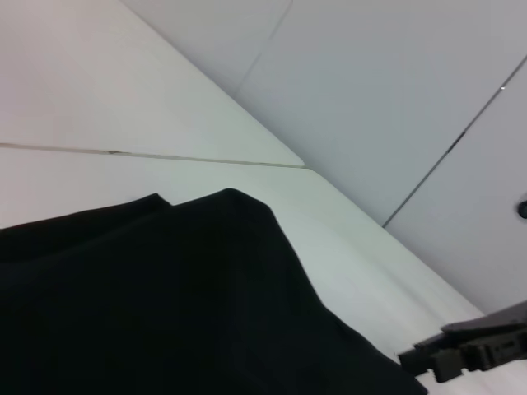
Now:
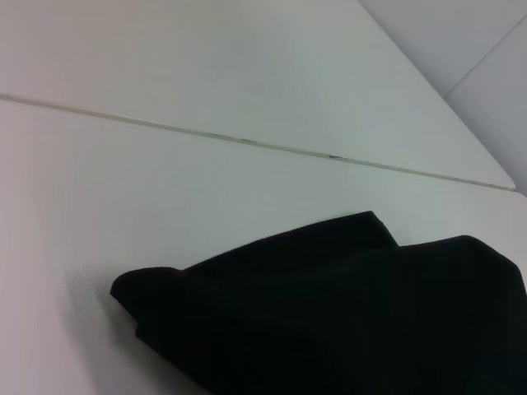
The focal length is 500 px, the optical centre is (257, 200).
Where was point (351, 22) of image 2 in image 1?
[130, 35]
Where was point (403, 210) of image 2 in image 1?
[192, 192]
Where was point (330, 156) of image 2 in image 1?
[110, 152]
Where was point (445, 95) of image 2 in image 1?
[234, 95]
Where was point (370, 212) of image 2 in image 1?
[156, 194]
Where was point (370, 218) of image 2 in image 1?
[154, 200]
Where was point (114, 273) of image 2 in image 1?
out of view
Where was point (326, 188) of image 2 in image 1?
[106, 179]
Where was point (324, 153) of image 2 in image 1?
[102, 149]
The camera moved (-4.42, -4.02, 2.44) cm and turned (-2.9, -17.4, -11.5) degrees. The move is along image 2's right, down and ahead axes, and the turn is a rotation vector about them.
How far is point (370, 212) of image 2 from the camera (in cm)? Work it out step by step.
Match in image 1: (156, 194)
Lens distortion: small
Without the rotation = (156, 194) rotated by (2.9, 17.4, 11.5) degrees = (314, 164)
Parallax in x = 314 − 370 = -56 px
Pixels from centre = 314 − 257 = 57 px
Depth = (focal length × move right − pixels from centre × move ahead) / parallax = (500 × (-4.42) − 57 × 2.44) / (-56) = (-2210 − 139.08) / (-56) = -2349.08 / (-56) = 41.9 cm
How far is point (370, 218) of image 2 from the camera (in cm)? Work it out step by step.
Match in image 1: (154, 200)
Lens distortion: small
Without the rotation = (154, 200) rotated by (2.9, 17.4, 11.5) degrees = (311, 170)
Parallax in x = 311 − 370 = -59 px
Pixels from centre = 311 − 257 = 54 px
Depth = (focal length × move right − pixels from centre × move ahead) / parallax = (500 × (-4.42) − 54 × 2.44) / (-59) = (-2210 − 131.76) / (-59) = -2341.76 / (-59) = 39.7 cm
